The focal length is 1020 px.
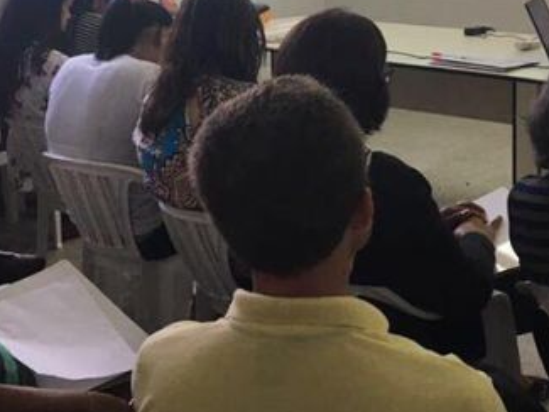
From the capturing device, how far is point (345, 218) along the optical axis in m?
1.10

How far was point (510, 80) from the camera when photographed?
321 centimetres

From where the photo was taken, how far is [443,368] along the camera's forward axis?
103cm

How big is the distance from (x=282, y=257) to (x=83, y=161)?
5.17 ft

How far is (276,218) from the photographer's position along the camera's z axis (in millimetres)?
1074

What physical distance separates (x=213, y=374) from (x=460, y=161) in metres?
3.78

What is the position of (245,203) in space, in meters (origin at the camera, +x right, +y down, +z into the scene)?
(-0.03, 0.00, 1.08)

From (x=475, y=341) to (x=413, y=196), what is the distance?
326 millimetres

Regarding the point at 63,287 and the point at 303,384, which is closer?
the point at 303,384

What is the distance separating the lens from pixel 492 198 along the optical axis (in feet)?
7.56

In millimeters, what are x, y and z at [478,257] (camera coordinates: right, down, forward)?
(370, 95, 1849)

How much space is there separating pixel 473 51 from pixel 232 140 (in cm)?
264

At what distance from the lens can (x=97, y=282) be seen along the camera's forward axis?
2761mm

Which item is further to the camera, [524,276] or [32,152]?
[32,152]

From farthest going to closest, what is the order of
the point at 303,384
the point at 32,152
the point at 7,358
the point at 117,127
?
the point at 32,152 → the point at 117,127 → the point at 7,358 → the point at 303,384

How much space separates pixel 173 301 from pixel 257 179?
1.62 m

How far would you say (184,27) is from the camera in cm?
230

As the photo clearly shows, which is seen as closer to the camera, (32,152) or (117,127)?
(117,127)

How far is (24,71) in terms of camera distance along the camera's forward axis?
355 centimetres

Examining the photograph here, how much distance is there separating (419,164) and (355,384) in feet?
12.4

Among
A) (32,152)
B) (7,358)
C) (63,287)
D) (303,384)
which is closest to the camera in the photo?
(303,384)

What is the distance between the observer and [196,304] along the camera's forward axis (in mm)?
2693

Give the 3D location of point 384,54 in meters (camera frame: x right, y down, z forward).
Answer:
(0.21, -0.29, 1.93)
